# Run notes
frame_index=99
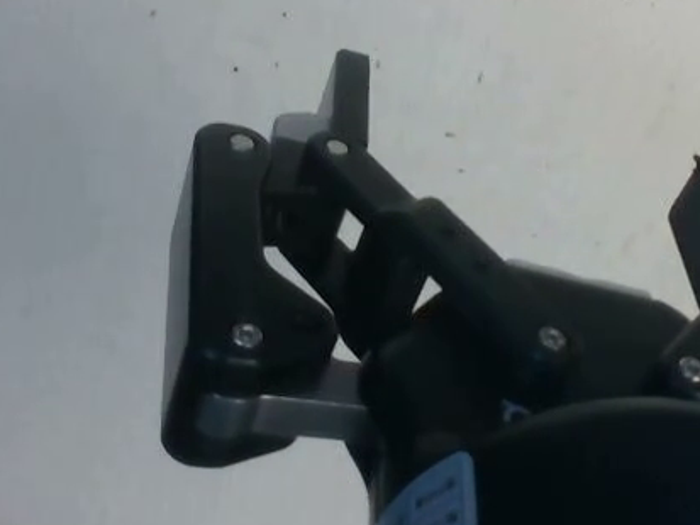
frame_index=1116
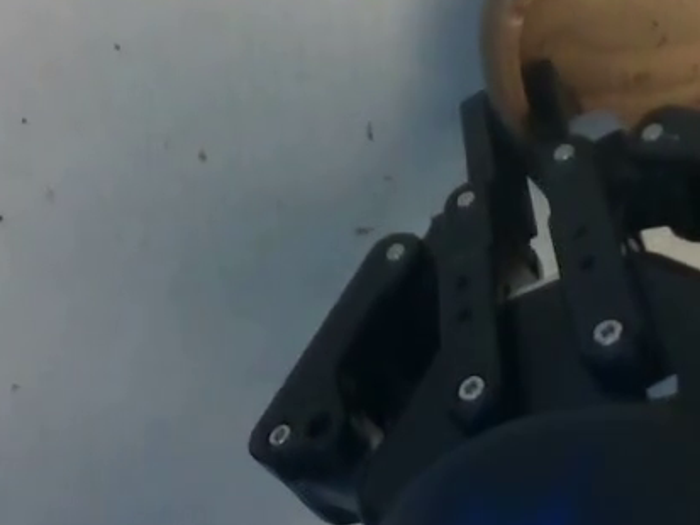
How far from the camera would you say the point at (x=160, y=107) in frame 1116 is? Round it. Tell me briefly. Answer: Around 0.30 m.
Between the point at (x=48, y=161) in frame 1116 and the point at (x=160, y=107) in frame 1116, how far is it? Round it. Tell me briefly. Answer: ~0.04 m
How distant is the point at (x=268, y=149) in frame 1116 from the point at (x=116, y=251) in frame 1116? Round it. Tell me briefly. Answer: ~0.06 m
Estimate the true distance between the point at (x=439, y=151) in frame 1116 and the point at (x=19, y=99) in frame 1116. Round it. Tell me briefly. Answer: Somewhere around 0.12 m.
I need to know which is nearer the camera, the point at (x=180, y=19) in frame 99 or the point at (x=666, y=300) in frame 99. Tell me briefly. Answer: Closer: the point at (x=180, y=19) in frame 99
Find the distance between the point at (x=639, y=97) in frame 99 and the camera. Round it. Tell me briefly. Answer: Approximately 0.50 m.
